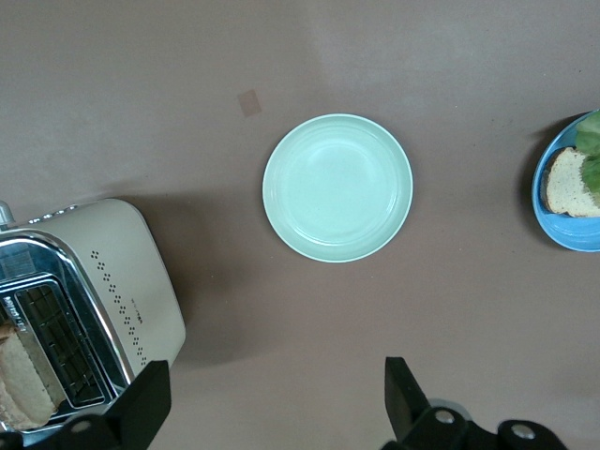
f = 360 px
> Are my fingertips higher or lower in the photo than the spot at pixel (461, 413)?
higher
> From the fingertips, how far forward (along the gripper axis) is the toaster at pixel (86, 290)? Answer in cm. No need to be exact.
18
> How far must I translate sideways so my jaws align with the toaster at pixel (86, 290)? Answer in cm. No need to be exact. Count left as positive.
20
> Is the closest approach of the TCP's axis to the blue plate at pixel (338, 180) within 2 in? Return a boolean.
false
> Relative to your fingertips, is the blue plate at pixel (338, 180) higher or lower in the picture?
higher
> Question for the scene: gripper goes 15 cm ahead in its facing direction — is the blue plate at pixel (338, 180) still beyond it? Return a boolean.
true
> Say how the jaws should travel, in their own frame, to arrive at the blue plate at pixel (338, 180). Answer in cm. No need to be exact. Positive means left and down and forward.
(-6, -10, 34)
